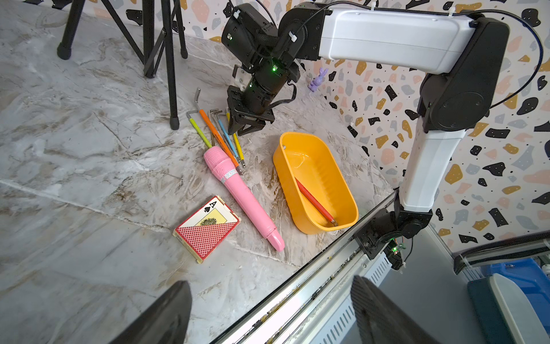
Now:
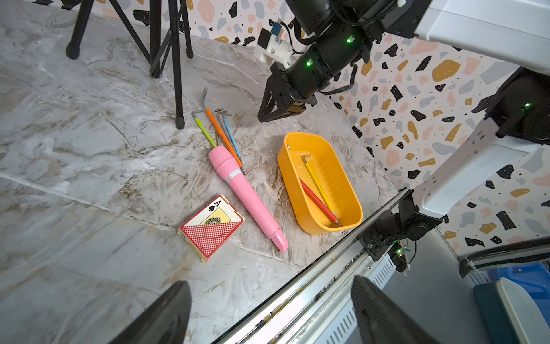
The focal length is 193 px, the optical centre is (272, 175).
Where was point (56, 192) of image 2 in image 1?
[47, 195]
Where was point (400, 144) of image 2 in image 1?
[394, 143]
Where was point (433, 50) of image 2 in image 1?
hidden
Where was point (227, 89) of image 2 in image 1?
[222, 90]
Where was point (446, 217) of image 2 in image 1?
[440, 214]
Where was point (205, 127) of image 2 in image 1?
[200, 128]
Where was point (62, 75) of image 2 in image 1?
[53, 75]
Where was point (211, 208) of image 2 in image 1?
[207, 209]
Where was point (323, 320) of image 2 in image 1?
[320, 318]
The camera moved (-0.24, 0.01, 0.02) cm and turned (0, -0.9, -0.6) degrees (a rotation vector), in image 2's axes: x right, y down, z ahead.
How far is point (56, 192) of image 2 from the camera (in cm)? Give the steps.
Same point in image 1: (47, 195)
Lens distortion: small
Without the rotation = (47, 195) rotated by (0, 0.9, 0.6) degrees = (54, 192)
Disparity in x = 54 - 56 = -2 px, too small to triangulate
Depth by eye ~ 26.3 cm
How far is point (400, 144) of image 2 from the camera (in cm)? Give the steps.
Same point in image 1: (394, 143)
Lens distortion: small
Without the rotation = (394, 143) rotated by (0, 0.9, 0.6) degrees = (399, 144)
Disparity in x = 399 - 400 = -1 px, too small to triangulate
Depth by eye ~ 74.7 cm
